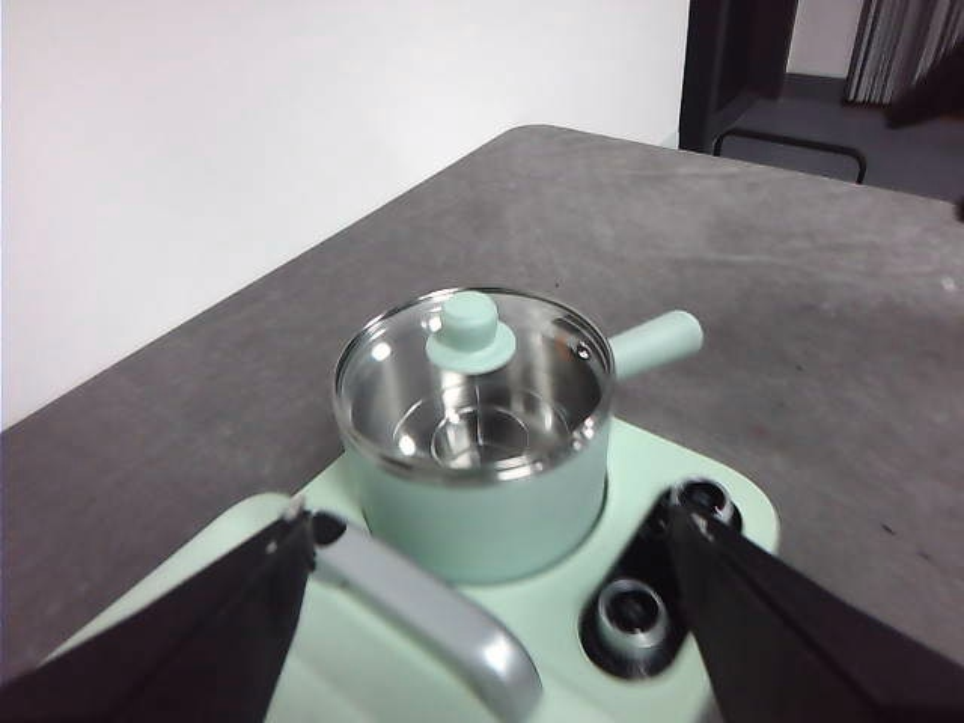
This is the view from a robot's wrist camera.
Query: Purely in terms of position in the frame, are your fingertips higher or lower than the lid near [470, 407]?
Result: Lower.
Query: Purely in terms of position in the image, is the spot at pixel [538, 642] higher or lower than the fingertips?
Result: Lower.
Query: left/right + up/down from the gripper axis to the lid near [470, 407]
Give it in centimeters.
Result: Left: 2cm and down: 11cm.
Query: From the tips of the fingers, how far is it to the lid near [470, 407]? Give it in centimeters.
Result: 32cm.
